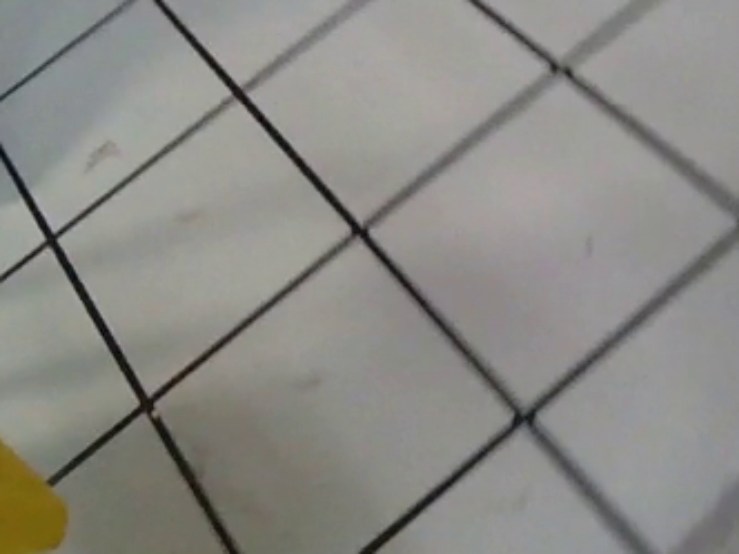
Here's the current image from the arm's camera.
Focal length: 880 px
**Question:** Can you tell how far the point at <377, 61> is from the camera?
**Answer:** Roughly 37.3 centimetres

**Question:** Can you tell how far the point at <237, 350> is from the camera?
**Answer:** Roughly 32.9 centimetres

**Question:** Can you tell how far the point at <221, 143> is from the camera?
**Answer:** Roughly 38.2 centimetres

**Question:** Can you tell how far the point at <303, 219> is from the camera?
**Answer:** Roughly 34.7 centimetres

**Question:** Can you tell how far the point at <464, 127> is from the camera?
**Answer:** Roughly 34.0 centimetres

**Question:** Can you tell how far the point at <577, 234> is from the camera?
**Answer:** Roughly 30.0 centimetres

